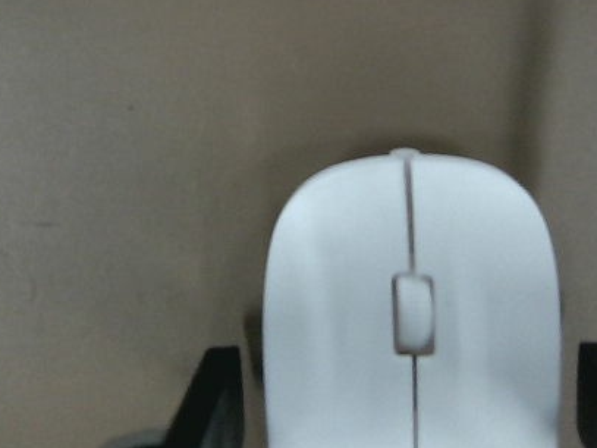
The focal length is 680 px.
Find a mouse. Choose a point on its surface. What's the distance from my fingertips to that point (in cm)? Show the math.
Where the fingertips would meet: pixel (406, 370), depth ≈ 16.0 cm
Mouse: pixel (414, 323), depth ≈ 12.5 cm
Ahead = object depth - fingertip depth = 12.5 - 16.0 = -3.5 cm
Right of the fingertips ≈ -0.1 cm
Down from the fingertips ≈ -2.1 cm
Total distance = sqrt(ahead^2 + right^2 + down^2) = sqrt((-3.5)^2 + (-0.1)^2 + (-2.1)^2) = 4.1 cm
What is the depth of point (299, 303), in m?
0.126
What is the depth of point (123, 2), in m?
0.132
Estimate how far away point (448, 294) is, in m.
0.125
